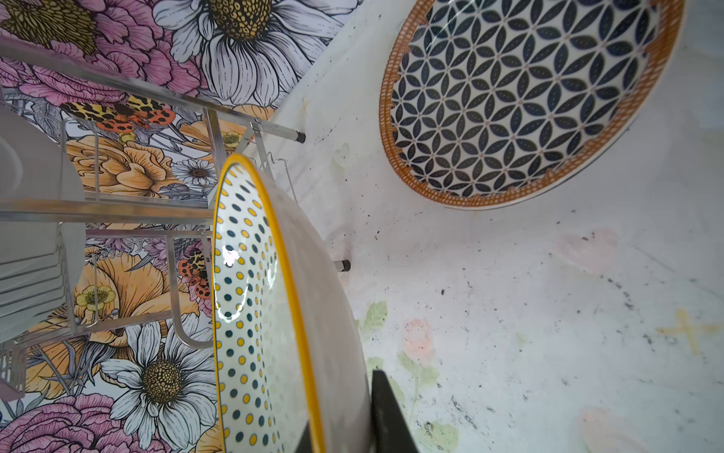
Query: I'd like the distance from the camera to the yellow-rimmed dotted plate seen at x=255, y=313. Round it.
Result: 8in
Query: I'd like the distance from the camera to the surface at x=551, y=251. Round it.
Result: 8in
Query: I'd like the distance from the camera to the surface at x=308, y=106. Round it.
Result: 17in
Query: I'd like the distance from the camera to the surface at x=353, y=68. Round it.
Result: 14in
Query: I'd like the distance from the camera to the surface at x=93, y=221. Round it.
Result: 8in
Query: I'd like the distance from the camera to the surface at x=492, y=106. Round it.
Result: 9in
